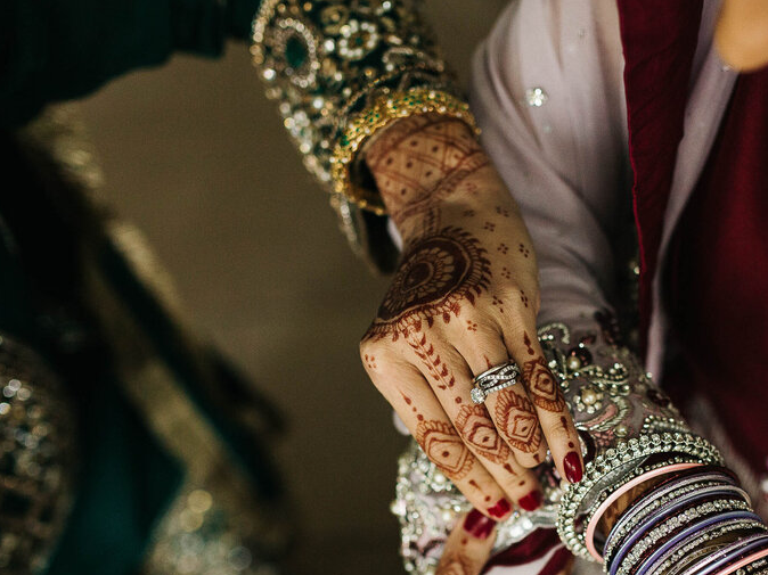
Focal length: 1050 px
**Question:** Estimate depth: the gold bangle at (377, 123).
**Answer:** 51.7 cm

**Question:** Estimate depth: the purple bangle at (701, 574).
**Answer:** 40.5 cm

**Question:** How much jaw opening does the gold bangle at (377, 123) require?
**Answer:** 6.9 cm

